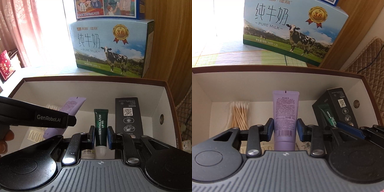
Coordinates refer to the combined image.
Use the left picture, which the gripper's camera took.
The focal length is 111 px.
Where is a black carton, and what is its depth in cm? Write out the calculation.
Pixel: (128, 115)
Endpoints: (115, 118), (141, 117)
Size in the image = sqrt((141 - 115)^2 + (118 - 117)^2) = 26 px
True size ≈ 4.4 cm
Depth = focal length * true size / size in the image = 111 * 4.4 / 26 = 18.8 cm
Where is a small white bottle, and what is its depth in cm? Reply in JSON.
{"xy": [86, 153], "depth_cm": 20.1}
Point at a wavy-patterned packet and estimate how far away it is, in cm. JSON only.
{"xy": [36, 136], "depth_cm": 21.1}
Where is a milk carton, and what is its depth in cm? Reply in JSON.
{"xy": [110, 47], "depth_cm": 31.0}
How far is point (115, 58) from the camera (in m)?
0.330
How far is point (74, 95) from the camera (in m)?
0.255
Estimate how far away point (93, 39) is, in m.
0.317
